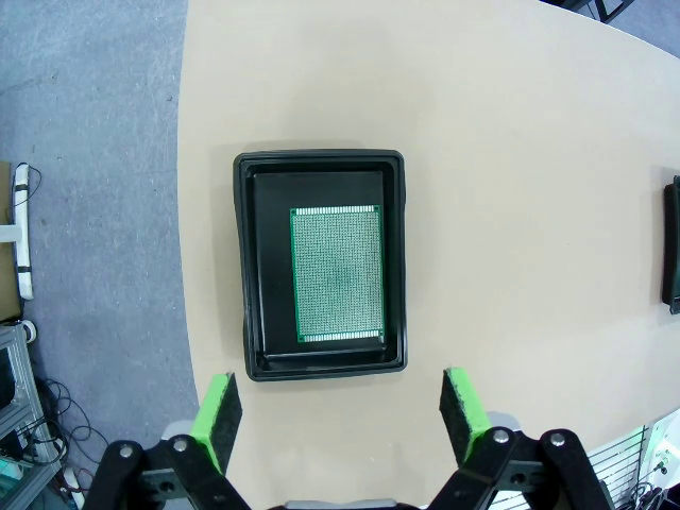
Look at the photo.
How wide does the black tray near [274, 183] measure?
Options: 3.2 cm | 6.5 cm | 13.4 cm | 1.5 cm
13.4 cm
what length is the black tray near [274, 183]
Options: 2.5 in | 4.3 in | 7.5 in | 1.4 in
7.5 in
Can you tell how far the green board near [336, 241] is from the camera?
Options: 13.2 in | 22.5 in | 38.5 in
13.2 in
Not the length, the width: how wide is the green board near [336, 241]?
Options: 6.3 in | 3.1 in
3.1 in
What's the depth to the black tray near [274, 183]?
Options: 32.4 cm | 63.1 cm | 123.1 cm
32.4 cm
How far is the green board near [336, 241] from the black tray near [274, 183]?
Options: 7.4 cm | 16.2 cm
7.4 cm
